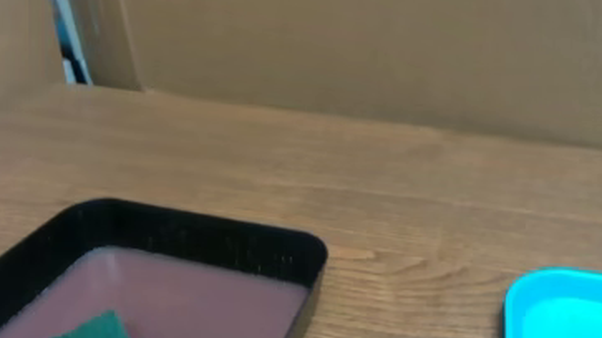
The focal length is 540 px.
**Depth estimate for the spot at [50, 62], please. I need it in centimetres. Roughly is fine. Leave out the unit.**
74

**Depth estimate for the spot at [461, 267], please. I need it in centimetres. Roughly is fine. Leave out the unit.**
38

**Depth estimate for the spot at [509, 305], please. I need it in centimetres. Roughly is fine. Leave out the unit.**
32

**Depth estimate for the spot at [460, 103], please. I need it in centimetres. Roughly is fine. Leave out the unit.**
60

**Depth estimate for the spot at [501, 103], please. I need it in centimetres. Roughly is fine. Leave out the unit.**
58

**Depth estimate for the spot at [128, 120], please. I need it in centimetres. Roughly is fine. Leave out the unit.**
64

